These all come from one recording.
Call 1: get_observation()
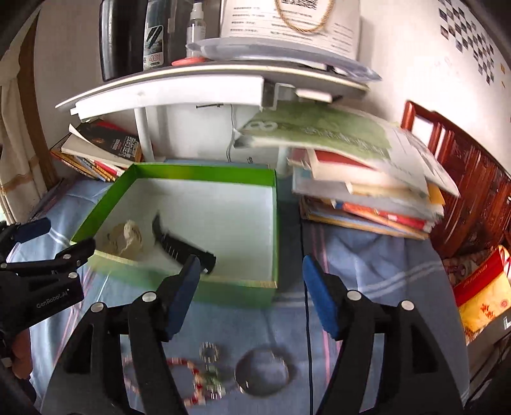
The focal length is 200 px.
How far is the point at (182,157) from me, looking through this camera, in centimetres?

52.3 cm

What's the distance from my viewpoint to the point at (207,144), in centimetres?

49.4 cm

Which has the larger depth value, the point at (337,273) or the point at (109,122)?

the point at (109,122)

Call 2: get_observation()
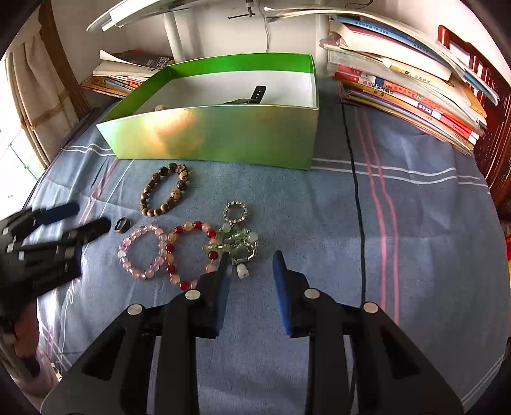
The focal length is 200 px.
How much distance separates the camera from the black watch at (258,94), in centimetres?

26.3 cm

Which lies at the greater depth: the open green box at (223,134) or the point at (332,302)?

the open green box at (223,134)

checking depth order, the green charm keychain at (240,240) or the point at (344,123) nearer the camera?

the green charm keychain at (240,240)

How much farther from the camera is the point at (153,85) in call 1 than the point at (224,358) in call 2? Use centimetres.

3.7 cm

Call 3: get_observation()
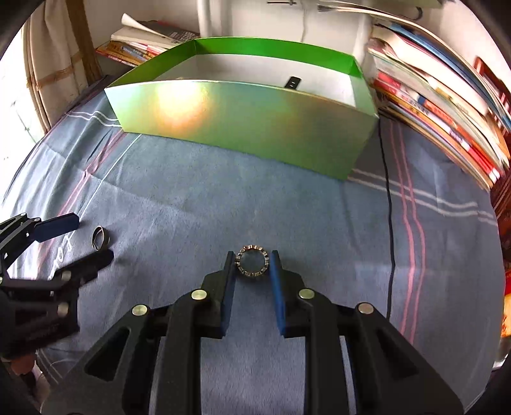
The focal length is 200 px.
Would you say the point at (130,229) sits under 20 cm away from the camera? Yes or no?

yes

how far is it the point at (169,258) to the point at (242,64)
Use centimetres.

31.0 cm

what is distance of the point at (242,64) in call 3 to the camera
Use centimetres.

26.5 cm

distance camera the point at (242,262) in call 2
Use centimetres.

15.0 cm

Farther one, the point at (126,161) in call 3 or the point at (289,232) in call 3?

the point at (126,161) in call 3

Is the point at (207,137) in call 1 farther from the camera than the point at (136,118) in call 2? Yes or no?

yes

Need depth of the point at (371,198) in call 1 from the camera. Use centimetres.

25.6 cm

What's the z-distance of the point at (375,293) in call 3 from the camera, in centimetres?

11.2 cm

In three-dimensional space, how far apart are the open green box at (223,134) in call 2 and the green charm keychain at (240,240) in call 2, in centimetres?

9.8 cm

